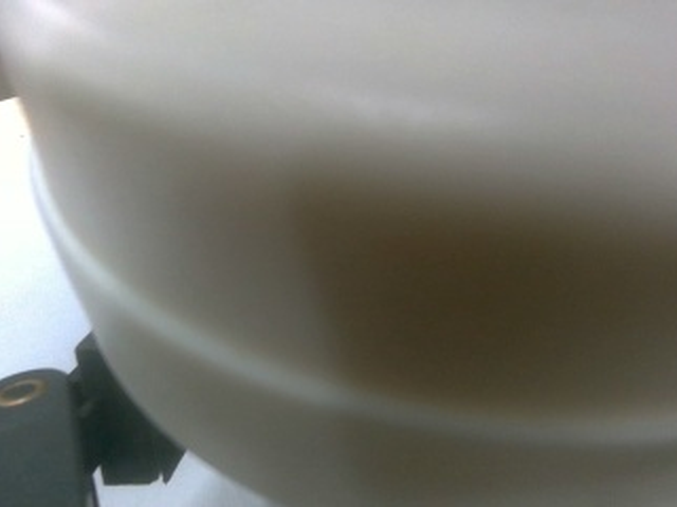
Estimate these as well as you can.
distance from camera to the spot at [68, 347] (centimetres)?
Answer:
14.7 centimetres
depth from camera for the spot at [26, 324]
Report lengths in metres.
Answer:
0.153 metres
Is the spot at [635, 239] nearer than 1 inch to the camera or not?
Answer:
No
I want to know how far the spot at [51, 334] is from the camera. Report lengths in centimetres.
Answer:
15.0 centimetres
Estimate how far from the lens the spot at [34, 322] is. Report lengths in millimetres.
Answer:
154 millimetres
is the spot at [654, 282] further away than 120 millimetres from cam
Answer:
No
